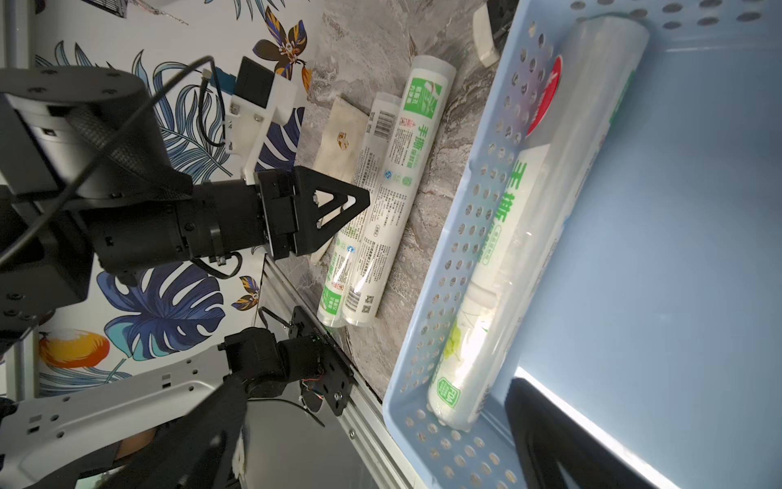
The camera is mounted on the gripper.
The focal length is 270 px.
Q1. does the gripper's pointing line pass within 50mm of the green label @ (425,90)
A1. Nope

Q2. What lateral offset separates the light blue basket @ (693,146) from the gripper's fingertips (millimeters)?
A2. About 195mm to the right, I think.

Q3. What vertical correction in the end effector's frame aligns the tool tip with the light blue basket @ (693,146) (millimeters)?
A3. Move the gripper 60mm up.

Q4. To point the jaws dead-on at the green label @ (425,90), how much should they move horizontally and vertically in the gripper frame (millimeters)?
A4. It's 46mm to the right and 91mm up in the gripper's frame.

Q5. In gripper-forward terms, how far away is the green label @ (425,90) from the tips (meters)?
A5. 0.276m or so.

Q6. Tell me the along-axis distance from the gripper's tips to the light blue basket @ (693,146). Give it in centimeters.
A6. Around 11.7cm forward.

